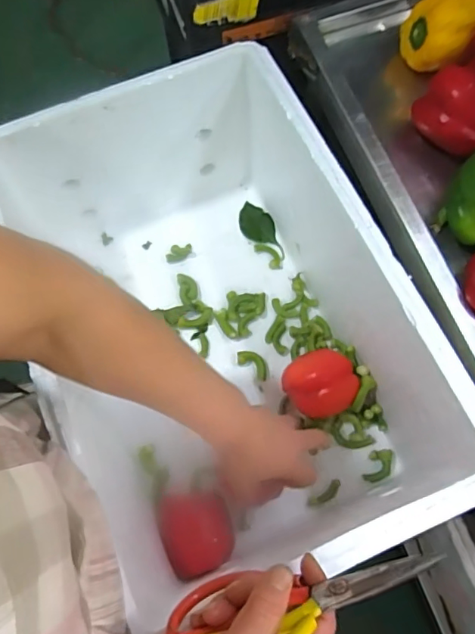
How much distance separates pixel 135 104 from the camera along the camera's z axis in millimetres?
565

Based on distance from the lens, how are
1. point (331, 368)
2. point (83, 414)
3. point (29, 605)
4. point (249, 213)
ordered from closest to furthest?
point (29, 605) < point (83, 414) < point (331, 368) < point (249, 213)

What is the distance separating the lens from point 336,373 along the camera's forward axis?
1.885ft

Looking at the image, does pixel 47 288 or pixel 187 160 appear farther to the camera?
pixel 187 160

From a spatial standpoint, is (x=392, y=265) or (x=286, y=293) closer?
(x=392, y=265)

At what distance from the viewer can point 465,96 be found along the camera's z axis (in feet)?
1.541

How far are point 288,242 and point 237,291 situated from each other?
10.5cm

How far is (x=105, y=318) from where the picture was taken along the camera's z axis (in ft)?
1.121

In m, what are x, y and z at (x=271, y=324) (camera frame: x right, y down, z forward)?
(0.046, 0.011, 0.679)

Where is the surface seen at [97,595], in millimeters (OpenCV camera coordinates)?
(-98, 194, 347)

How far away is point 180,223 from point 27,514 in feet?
1.868

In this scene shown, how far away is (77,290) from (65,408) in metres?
0.154

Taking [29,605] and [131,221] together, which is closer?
[29,605]

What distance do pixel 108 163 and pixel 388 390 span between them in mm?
441

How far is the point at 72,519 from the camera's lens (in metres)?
0.344

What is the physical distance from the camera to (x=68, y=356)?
1.166 feet

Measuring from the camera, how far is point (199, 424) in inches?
16.76

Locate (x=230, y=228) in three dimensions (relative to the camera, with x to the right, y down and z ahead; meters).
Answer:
(-0.010, -0.129, 0.728)

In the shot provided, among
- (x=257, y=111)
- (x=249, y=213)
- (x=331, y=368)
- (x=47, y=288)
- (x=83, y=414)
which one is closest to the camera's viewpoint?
(x=47, y=288)

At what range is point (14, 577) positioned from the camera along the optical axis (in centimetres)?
18.7

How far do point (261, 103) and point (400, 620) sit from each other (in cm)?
98.1

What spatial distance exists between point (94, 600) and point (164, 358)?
0.573ft

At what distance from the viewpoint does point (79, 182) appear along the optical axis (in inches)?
25.28
